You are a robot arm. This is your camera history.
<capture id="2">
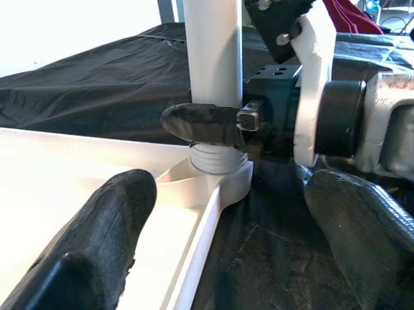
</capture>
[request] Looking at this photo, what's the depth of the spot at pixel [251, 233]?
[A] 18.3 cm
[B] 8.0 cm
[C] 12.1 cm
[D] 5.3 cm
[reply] [A] 18.3 cm
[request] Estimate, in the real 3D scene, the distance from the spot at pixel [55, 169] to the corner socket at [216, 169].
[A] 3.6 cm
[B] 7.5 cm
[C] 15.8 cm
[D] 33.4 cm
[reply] [C] 15.8 cm
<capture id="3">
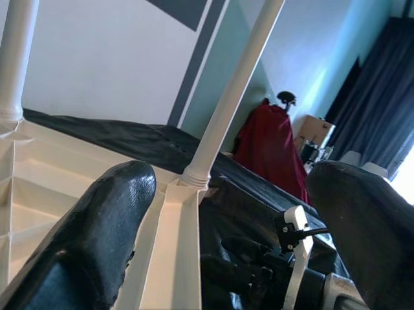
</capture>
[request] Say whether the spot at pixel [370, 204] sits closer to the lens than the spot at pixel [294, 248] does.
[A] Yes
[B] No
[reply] [A] Yes
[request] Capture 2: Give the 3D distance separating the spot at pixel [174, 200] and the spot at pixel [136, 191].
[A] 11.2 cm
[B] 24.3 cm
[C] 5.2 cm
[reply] [A] 11.2 cm
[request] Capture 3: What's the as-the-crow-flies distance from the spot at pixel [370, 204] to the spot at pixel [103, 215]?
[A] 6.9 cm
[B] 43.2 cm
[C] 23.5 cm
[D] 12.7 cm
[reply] [A] 6.9 cm
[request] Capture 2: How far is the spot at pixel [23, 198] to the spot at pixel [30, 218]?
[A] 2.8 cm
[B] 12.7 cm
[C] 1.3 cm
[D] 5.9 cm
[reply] [A] 2.8 cm
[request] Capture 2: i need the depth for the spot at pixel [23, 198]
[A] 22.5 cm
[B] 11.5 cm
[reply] [A] 22.5 cm
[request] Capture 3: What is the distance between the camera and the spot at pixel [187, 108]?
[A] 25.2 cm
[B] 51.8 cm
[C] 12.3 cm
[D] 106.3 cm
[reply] [D] 106.3 cm
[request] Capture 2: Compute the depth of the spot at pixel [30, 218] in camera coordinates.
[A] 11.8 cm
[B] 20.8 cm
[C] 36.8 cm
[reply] [B] 20.8 cm
